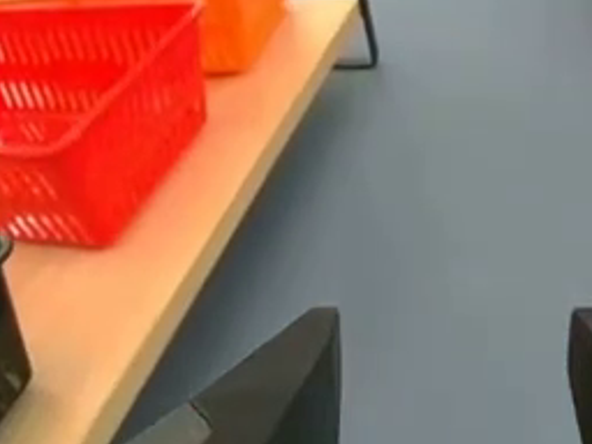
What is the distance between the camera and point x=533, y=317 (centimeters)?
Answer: About 27.5 centimeters
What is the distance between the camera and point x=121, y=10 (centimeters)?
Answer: About 33.8 centimeters
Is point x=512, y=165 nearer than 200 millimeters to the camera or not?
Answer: No
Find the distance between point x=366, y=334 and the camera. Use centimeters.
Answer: About 29.0 centimeters
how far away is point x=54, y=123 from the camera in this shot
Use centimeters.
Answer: About 38.5 centimeters
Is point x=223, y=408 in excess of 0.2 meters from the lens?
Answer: No
